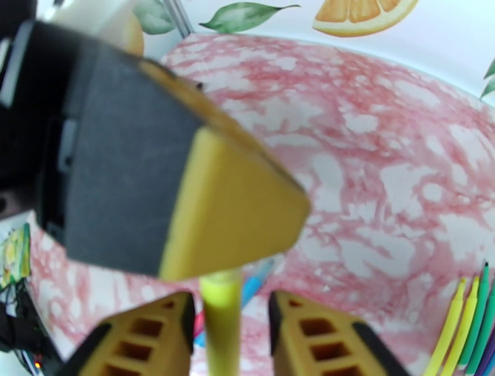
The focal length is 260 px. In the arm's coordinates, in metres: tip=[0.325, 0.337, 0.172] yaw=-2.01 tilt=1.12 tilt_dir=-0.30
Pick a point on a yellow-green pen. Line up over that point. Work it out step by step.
Yellow-green pen: at (222, 286)
Going straight down, the gripper lands at: (239, 306)
Error right in the picture ≈ 0.000 m
Error up in the picture ≈ 0.004 m
Picture right, in the arm's axes = (cos(yaw), sin(yaw)) = (cos(-2.01), sin(-2.01)) = (-0.425, -0.905)
Picture up, in the arm's axes = (-sin(yaw), cos(yaw)) = (0.905, -0.425)
Move = error right × picture right + error up × picture up = 0.000 × (-0.425, -0.905) + 0.004 × (0.905, -0.425) = (0.004, -0.002) m
Goal = tip + move = (0.325, 0.337) + (0.004, -0.002) = (0.329, 0.335) m
Distance to move = √(0.004² + (-0.002)²) = 0.004 m
Lined up before moving (within 0.02 m)? 0.004 < 0.02, so yes
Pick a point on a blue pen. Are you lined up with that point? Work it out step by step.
Blue pen: at (255, 282)
Going straight down, the gripper lands at: (239, 306)
Error right in the picture ≈ -0.027 m, after correcting for the viewing angle (in raw pixels, the point is right of the landing spot)
Error up in the picture ≈ 0.043 m
Picture right, in the arm's axes = (cos(yaw), sin(yaw)) = (cos(-2.01), sin(-2.01)) = (-0.425, -0.905)
Picture up, in the arm's axes = (-sin(yaw), cos(yaw)) = (0.905, -0.425)
Move = error right × picture right + error up × picture up = -0.027 × (-0.425, -0.905) + 0.043 × (0.905, -0.425) = (0.050, 0.006) m
Goal = tip + move = (0.325, 0.337) + (0.050, 0.006) = (0.375, 0.343) m
Distance to move = √(0.050² + 0.006²) = 0.050 m
Lined up (within 0.02 m)? 0.050 ≥ 0.02, so no
